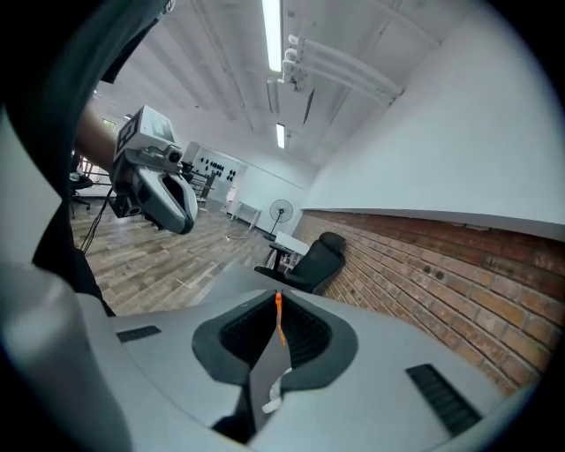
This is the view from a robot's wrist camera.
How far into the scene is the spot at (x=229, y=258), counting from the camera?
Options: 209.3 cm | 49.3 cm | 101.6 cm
209.3 cm
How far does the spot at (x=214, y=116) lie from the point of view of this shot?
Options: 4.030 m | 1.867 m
4.030 m
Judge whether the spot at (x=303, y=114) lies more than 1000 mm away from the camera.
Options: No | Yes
Yes
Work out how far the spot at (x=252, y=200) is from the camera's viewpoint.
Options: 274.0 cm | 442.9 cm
442.9 cm
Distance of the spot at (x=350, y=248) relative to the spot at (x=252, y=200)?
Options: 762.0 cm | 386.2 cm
386.2 cm
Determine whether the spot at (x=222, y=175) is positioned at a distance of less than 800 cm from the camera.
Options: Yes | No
Yes
